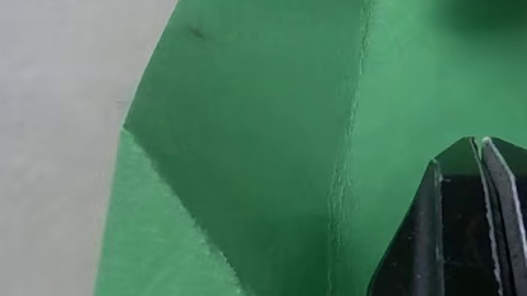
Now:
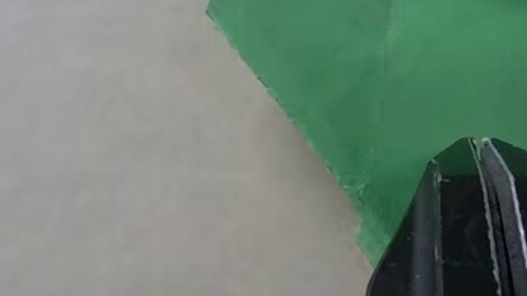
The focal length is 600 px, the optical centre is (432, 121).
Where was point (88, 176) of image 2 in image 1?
out of view
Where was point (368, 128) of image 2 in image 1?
out of view
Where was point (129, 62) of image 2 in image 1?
[21, 292]
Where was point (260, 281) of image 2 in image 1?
out of view
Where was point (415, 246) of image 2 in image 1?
on the gripper
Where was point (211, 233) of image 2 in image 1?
out of view
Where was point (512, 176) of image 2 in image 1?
on the gripper
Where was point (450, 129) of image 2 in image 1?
out of view
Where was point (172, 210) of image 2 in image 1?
out of view
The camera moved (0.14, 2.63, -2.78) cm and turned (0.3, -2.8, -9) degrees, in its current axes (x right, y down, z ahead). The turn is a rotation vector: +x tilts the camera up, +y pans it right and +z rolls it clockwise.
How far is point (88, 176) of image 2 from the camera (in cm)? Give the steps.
Match in image 1: out of view, so can't triangulate
Depth ≈ 9.7 cm
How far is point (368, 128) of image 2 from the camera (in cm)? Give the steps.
Match in image 1: out of view, so can't triangulate
Depth ≈ 10.8 cm
